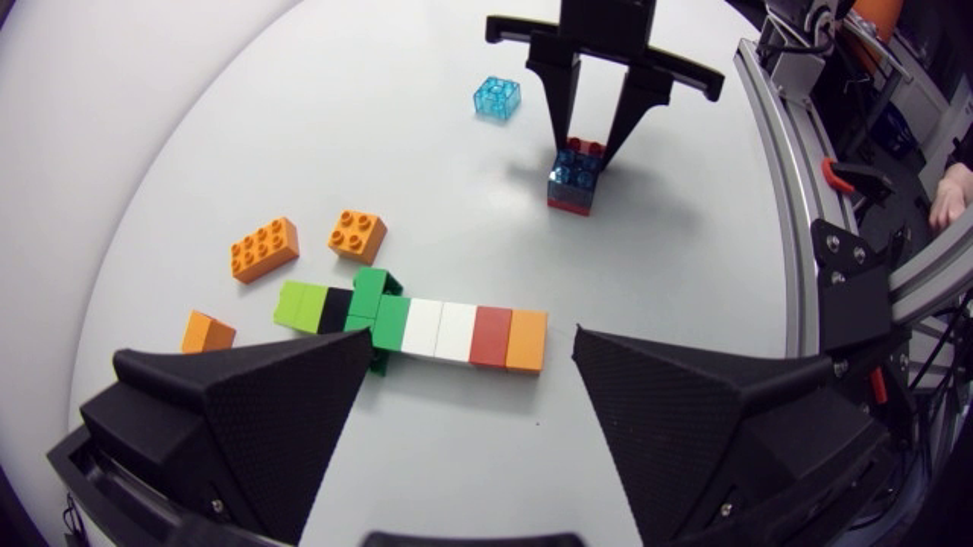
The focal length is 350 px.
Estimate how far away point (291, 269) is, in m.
0.25
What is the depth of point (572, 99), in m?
0.22
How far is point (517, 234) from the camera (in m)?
0.23
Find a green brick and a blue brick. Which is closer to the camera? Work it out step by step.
Green brick: at (393, 306), depth ≈ 19.2 cm
Blue brick: at (497, 93), depth ≈ 27.8 cm
Compare the depths: 19.2 < 27.8
Answer: green brick
